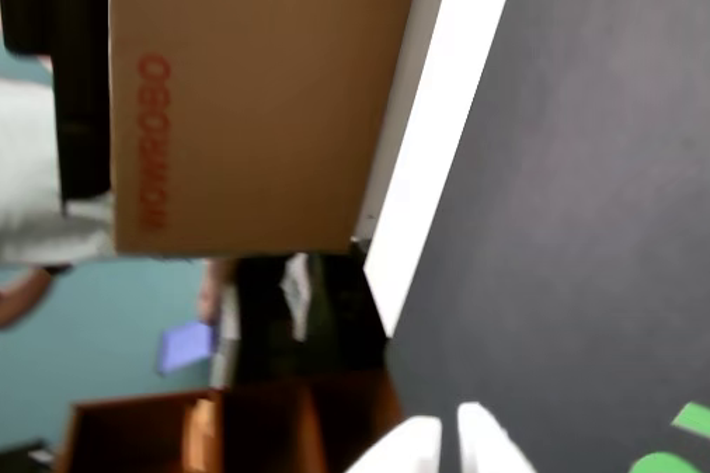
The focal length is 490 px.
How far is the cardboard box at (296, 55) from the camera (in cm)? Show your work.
Actual size ≈ 23.0 cm
Edges: (110, 55), (397, 55)
Size in the image = 397 - 110 = 287 px
Depth = focal length * actual size / size in the image = 490 * 23.0 / 287 = 39.3 cm
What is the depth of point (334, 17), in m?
0.415
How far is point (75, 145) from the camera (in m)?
0.424
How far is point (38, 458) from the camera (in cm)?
127.4
